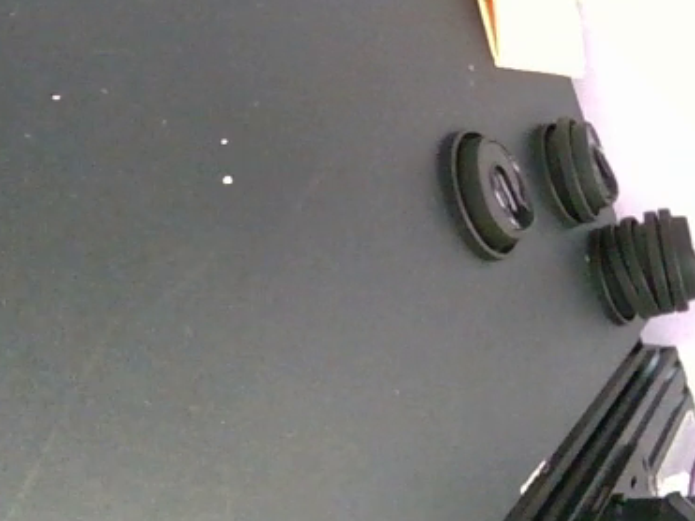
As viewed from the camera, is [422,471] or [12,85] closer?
[12,85]

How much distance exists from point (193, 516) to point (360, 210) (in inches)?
7.22

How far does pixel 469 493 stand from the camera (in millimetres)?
399

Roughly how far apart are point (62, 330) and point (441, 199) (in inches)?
10.77

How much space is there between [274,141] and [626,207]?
539 mm

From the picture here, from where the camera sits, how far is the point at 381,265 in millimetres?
385

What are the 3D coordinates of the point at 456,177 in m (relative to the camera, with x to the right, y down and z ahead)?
(0.066, -0.051, 0.460)

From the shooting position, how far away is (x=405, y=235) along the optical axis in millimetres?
412

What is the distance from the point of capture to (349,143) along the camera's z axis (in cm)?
39.0

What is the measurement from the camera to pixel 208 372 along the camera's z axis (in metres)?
0.275

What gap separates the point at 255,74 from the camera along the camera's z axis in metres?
0.343

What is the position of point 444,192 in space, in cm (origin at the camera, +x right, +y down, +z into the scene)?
(6.0, -4.2, 46.1)

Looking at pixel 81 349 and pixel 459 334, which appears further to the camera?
pixel 459 334

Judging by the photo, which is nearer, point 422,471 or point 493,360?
point 422,471

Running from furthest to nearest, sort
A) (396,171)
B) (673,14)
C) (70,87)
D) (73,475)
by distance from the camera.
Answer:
(673,14) > (396,171) > (70,87) > (73,475)

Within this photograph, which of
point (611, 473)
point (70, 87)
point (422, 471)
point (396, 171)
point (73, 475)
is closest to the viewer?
point (73, 475)

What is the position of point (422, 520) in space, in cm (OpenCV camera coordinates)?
(3.7, 12.8, 36.1)

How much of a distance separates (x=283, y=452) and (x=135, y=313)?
87 mm

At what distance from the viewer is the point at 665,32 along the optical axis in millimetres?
719

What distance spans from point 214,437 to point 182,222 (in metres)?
0.083

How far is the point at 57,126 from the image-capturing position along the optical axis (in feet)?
0.818

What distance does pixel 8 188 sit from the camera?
22.9 cm

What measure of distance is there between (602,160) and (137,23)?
1.481 ft
